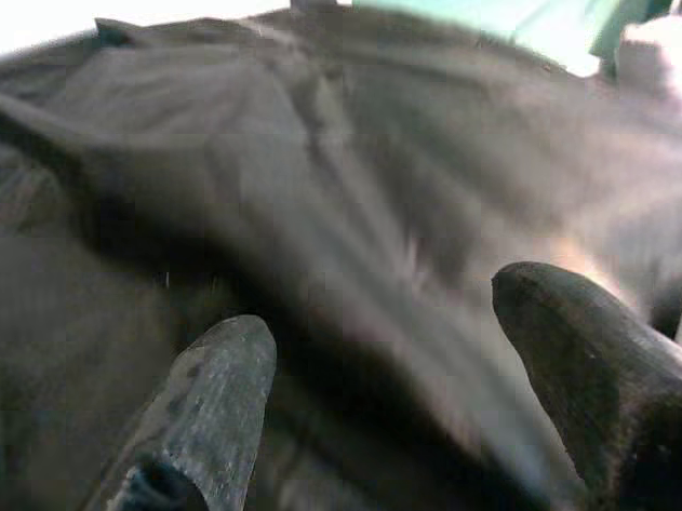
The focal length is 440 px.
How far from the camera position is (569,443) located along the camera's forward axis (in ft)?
0.234

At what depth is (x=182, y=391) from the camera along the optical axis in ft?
0.224

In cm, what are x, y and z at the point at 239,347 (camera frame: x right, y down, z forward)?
(-1.9, 1.7, 8.3)

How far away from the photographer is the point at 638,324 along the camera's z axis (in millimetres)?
67

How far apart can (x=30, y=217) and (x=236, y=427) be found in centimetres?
17.1

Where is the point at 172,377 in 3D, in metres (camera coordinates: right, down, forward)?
(-0.028, 0.021, 0.074)

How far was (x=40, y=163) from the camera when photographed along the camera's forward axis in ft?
0.696

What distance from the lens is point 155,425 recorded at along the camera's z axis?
0.063 meters

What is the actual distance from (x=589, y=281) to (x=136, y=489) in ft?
0.265

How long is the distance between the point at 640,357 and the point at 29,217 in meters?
0.219

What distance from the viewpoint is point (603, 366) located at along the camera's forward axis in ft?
0.211

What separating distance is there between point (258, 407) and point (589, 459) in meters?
0.057

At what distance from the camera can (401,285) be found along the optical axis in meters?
0.158

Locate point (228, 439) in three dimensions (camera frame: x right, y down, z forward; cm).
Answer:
(-1.8, 2.9, 6.9)

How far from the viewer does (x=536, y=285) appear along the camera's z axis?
0.087 metres

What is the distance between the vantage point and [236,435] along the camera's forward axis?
7.2 centimetres
